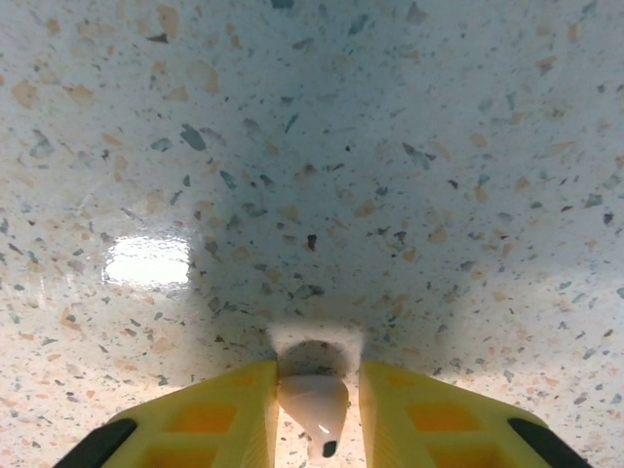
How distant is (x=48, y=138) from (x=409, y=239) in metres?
0.069

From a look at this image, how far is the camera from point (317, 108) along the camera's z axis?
0.214ft

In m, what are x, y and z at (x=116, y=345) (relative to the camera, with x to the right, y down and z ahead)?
(-0.046, 0.025, 0.088)

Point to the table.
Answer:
(409,146)

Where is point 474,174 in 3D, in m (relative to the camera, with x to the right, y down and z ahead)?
(0.030, -0.012, 0.071)

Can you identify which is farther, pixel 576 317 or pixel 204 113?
pixel 576 317

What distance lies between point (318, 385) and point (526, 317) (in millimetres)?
50

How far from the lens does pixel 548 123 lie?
0.067 meters

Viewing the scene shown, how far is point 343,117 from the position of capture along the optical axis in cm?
6.6

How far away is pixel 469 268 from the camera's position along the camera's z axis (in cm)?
8.1

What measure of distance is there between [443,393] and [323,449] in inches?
1.30

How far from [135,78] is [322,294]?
0.054 meters

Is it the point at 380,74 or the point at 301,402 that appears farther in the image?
the point at 301,402

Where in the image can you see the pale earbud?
(314, 402)

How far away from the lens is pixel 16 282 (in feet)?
0.260

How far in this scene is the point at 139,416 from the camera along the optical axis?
0.065 meters

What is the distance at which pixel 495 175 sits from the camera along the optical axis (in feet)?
0.234

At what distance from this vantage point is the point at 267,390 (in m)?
0.077
